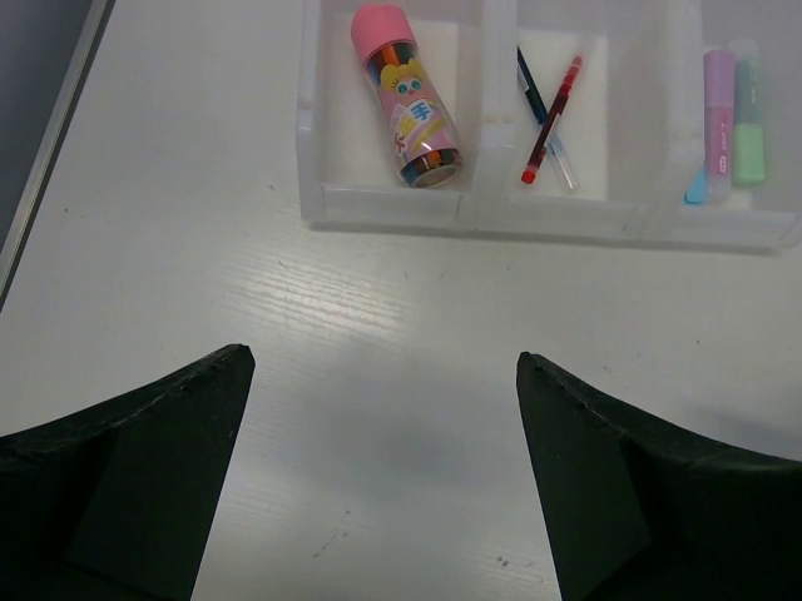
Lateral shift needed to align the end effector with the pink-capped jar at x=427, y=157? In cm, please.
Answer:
Right by 2.2 cm.
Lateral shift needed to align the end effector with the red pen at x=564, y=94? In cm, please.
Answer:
Right by 12.8 cm.
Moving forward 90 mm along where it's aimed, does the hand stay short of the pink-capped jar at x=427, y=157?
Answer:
Yes.
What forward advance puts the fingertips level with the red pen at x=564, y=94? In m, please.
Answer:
0.280 m.
